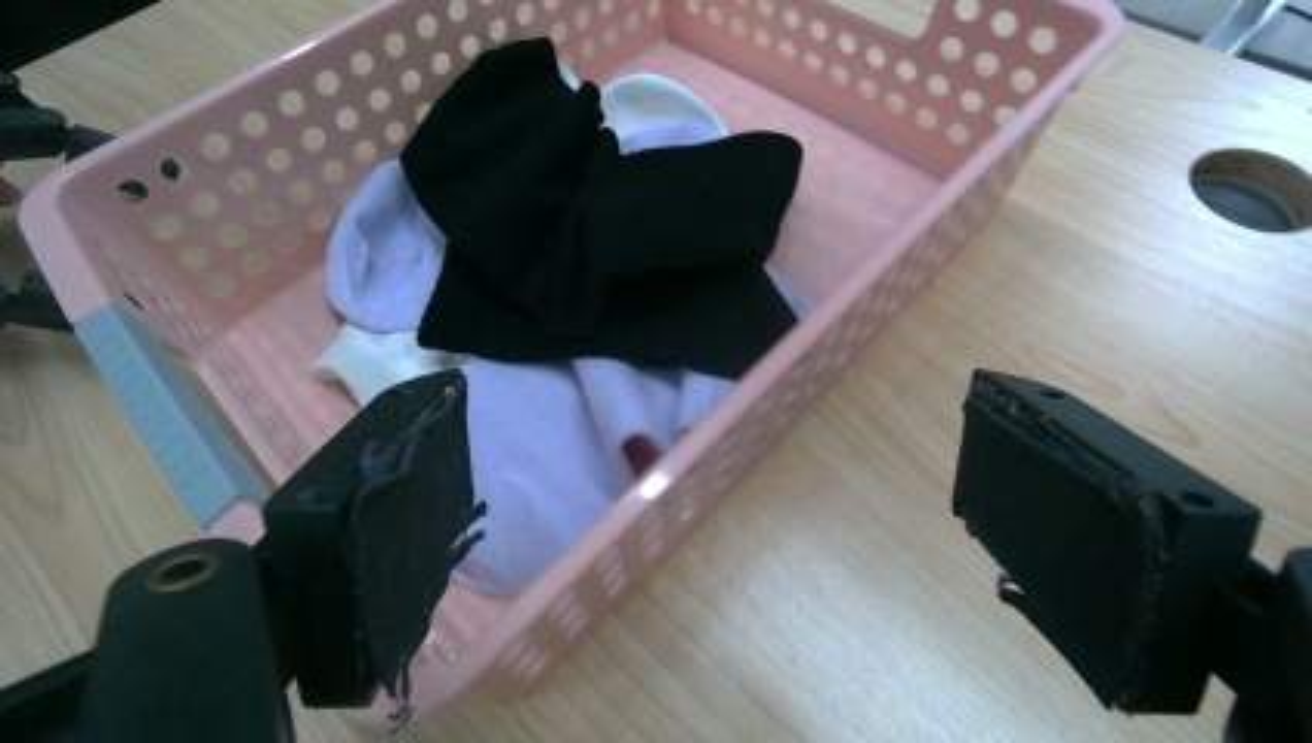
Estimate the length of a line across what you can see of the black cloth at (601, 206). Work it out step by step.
True span ~ 14.1 cm
Edges: (416, 193), (780, 219)
Apparent span = sqrt((780 - 416)**2 + (219 - 193)**2) = 365 px
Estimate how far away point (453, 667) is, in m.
0.13
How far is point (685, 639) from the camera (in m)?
0.20
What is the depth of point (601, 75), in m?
0.34
